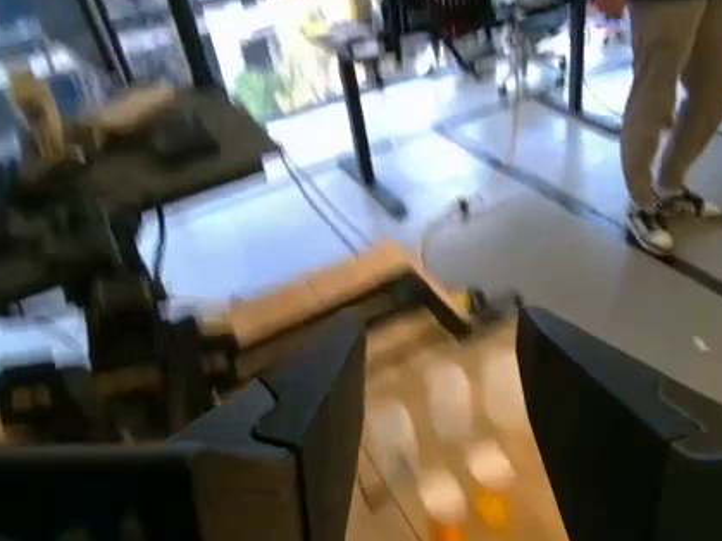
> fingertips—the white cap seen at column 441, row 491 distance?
About 28.1 cm
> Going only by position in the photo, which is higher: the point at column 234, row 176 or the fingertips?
The point at column 234, row 176
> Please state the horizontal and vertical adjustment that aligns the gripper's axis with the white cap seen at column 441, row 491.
Right: 1.7 cm, then down: 22.0 cm
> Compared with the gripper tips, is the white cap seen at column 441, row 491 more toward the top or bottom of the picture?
Bottom
